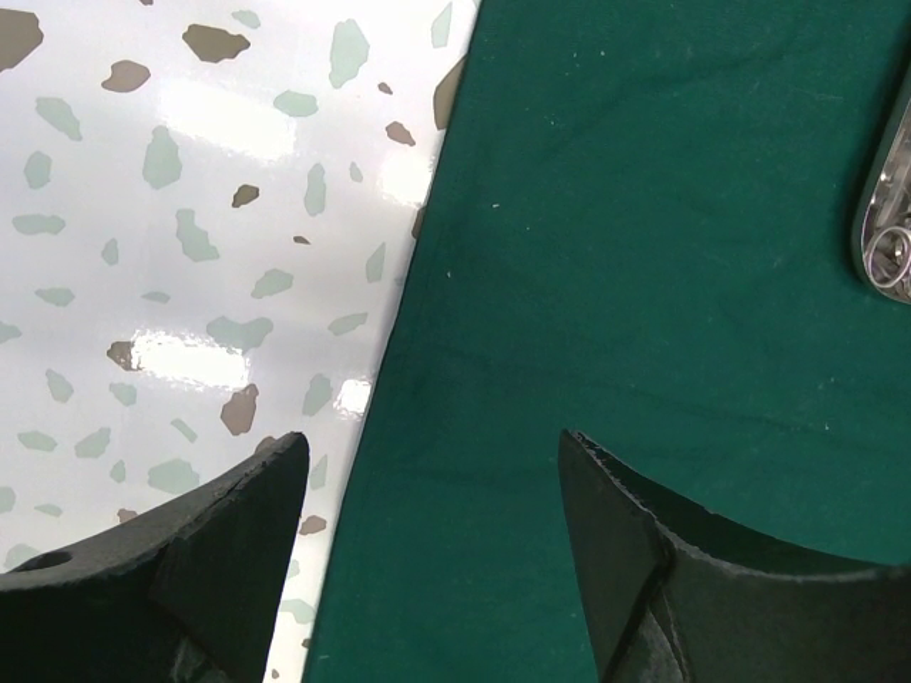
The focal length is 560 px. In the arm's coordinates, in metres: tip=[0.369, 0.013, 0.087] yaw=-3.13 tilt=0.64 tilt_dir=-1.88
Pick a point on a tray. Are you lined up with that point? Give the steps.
Tray: at (888, 214)
Spot straight below the gripper: (398, 366)
Offset right in the picture ≈ 0.223 m
Offset up in the picture ≈ 0.060 m
Picture right, in the arm's axes = (cos(yaw), sin(yaw)) = (cos(-3.13), sin(-3.13)) = (-1.000, -0.012)
Picture up, in the arm's axes = (-sin(yaw), cos(yaw)) = (0.012, -1.000)
Move = offset right × picture right + offset up × picture up = 0.223 × (-1.000, -0.012) + 0.060 × (0.012, -1.000) = (-0.222, -0.063) m
New position = tip + move = (0.369, 0.013) + (-0.222, -0.063) = (0.147, -0.050) m
Distance to move = √((-0.222)² + (-0.063)²) = 0.231 m
Lined up (within 0.02 m)? 0.231 ≥ 0.02, so no
